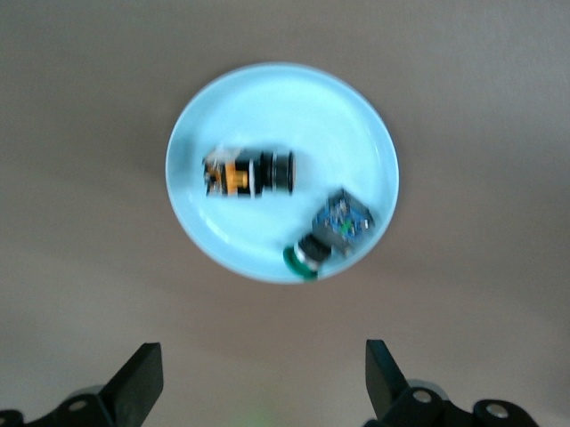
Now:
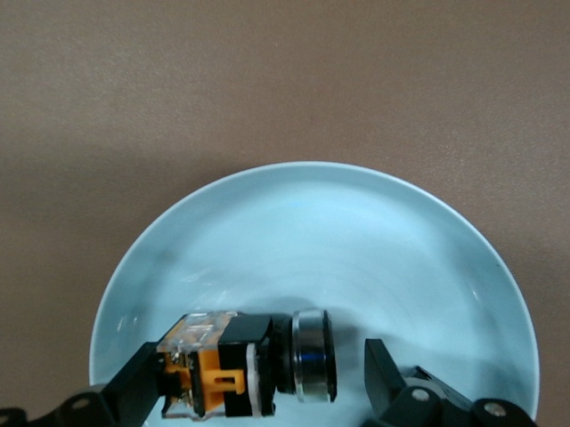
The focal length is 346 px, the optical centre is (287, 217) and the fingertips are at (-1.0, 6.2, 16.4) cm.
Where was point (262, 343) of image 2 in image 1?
[257, 164]
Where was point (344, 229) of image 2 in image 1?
[307, 105]
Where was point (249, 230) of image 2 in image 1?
[253, 102]
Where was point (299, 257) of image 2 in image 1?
[280, 120]
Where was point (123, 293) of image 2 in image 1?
[181, 134]
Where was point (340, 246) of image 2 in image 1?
[304, 116]
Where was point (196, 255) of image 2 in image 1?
[221, 115]
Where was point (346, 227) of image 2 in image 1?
[308, 104]
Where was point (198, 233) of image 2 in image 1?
[223, 102]
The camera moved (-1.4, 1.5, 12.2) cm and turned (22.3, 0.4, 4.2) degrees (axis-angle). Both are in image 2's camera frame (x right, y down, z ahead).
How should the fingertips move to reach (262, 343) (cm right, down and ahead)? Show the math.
In image 1: (257, 164)
Lens distortion: small
Corrected for the turn = (257, 164) rotated by (-22.3, -0.4, -4.2) degrees = (255, 303)
Disparity in y = 303 - 343 = -40 px
Pixels from centre = 303 - 217 = 86 px
Depth = (focal length * move down - pixels from centre * move ahead) / disparity = (346 * 1.5 - 86 * 12.2) / (-40) = (519 - 1049.2) / (-40) = -530.2 / (-40) = 13.3 cm
Right of the camera = (x - centre x) * depth / focal length = (262 - 287) * 13.3 / 346 = -1.0 cm
Down from the camera = (y - centre y) * depth / focal length = (343 - 217) * 13.3 / 346 = 4.8 cm
Offset = (right, down, depth) - fingertips = (-1.0, 4.8, 13.3) - (-1.0, 6.2, 16.4) = (0.0, -1.4, -3.1) cm
Between the fingers? maybe
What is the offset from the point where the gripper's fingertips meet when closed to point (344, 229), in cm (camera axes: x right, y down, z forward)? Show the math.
In image 1: (307, 105)
Lens distortion: small
Corrected for the turn = (307, 105) rotated by (-22.3, -0.4, -4.2) degrees = (301, 242)
Disparity in x = 301 - 344 = -43 px
Pixels from centre = 301 - 287 = 14 px
Depth = (focal length * move right - pixels from centre * move ahead) / disparity = (346 * (-1.4) - 14 * 12.2) / (-43) = (-484.4 - 170.8) / (-43) = -655.2 / (-43) = 15.2 cm
Right of the camera = (x - centre x) * depth / focal length = (344 - 287) * 15.2 / 346 = 2.5 cm
Down from the camera = (y - centre y) * depth / focal length = (229 - 217) * 15.2 / 346 = 0.5 cm
Offset = (right, down, depth) - fingertips = (2.5, 0.5, 15.2) - (-1.0, 6.2, 16.4) = (3.5, -5.7, -1.2) cm
Between the fingers? no
